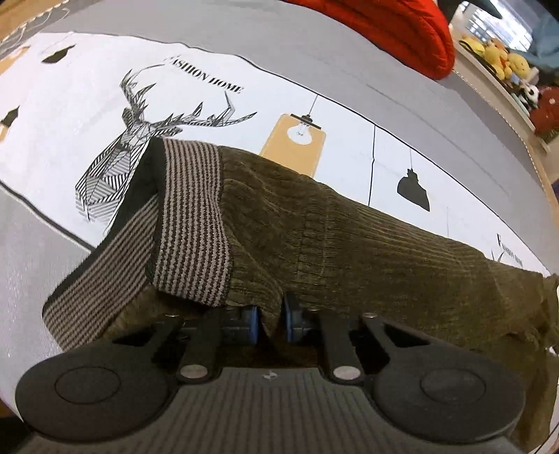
Query: Is it the case that the spot at (x=452, y=217) lies farther from the camera than the white printed bedsheet at (x=87, y=104)? (Y/N)
Result: Y.
Query: How do the spot at (x=152, y=135) and the black pendant-lamp graphic at (x=413, y=188) compare, which is closer to the camera?
Result: The spot at (x=152, y=135).
Query: Estimate the camera's range to the orange lamp graphic at (x=296, y=139). Measure in centimetres.
Result: 28.5 centimeters.
